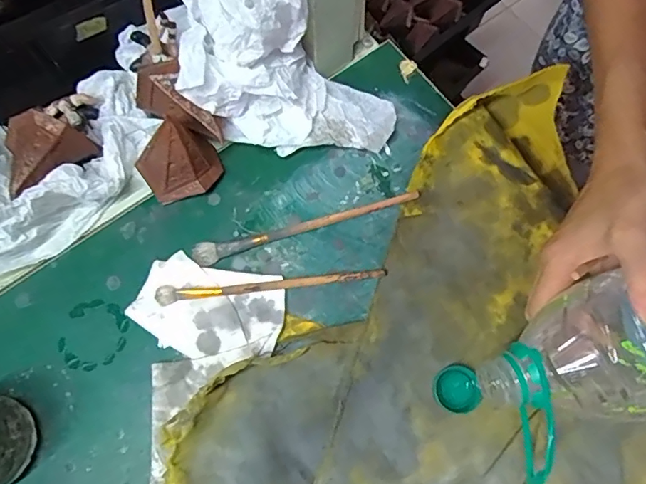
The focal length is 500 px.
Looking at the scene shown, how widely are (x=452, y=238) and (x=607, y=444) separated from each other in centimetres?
17.5

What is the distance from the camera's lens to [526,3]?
4.321 feet

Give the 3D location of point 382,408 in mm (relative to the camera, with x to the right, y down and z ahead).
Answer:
(42, 118, 349)

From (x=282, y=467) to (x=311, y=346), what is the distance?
83 mm

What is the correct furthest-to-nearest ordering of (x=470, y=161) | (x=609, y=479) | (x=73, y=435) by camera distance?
(x=470, y=161), (x=73, y=435), (x=609, y=479)

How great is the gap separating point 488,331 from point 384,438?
0.360 ft

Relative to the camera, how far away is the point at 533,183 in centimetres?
40.3

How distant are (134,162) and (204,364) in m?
0.175

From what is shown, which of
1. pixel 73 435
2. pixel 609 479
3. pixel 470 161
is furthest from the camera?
pixel 470 161

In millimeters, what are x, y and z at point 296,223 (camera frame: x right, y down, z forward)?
(-21, -15, 398)

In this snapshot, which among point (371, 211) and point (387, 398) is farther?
point (371, 211)

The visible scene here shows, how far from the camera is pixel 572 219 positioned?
1.058 ft

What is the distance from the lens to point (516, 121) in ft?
1.513

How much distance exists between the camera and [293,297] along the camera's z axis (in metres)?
0.378

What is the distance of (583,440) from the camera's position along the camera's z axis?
32.5cm

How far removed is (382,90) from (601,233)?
0.217 m

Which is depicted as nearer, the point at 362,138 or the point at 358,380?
the point at 358,380

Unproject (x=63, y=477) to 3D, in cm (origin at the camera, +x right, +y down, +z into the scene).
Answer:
(-17.8, 16.2, 34.3)

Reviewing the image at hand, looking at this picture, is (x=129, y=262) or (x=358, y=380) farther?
(x=129, y=262)

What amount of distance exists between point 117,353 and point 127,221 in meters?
0.104

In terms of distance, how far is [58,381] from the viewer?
36.3 centimetres

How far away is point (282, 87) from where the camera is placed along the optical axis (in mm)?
370

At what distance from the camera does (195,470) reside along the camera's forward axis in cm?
33.7
